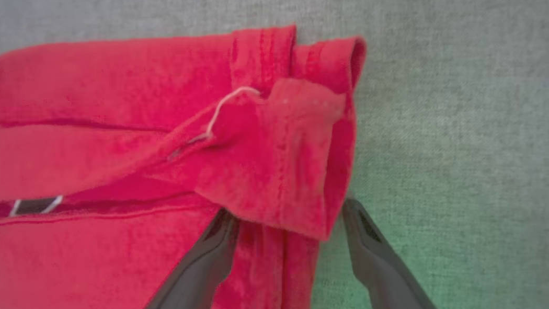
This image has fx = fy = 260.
(1) What is the distance between the camera and pixel (241, 77)? Round it.
Solution: Approx. 10cm.
(2) How far into the scene is pixel (191, 229), counting from the camera? Round it.
Solution: Approx. 11cm.
(3) How far is pixel (191, 229) away from pixel (69, 213)? Round it.
Solution: Approx. 6cm.
(4) Estimate how far from the lens pixel (65, 149) is. Round it.
Solution: Approx. 12cm.
(5) How long would a straight line from pixel (65, 149) to pixel (156, 78) be? Round it.
Solution: Approx. 5cm.
(6) What's the camera's distance to pixel (156, 78)? Round it.
Solution: Approx. 11cm.
